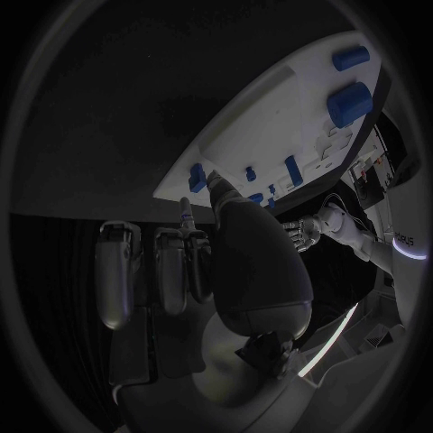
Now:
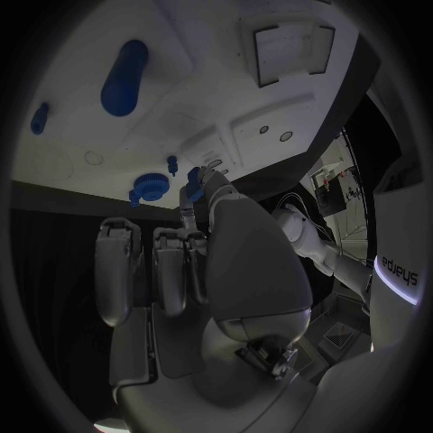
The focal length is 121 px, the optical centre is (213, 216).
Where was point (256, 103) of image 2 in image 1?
[315, 157]
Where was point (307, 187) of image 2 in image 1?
[347, 181]
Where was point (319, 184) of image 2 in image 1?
[357, 176]
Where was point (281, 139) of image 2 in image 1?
[325, 166]
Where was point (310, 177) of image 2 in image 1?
[348, 170]
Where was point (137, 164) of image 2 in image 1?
[254, 189]
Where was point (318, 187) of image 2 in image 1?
[357, 179]
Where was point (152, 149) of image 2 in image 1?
[266, 182]
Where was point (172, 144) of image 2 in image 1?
[275, 179]
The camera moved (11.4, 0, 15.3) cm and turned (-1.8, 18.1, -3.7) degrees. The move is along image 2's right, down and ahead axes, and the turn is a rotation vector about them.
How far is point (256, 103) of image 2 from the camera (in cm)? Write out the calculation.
Match in image 1: (315, 157)
Lens distortion: too large to triangulate
Depth: about 10.6 cm
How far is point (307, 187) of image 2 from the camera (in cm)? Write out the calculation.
Match in image 1: (347, 181)
Lens distortion: too large to triangulate
Depth: about 137.3 cm
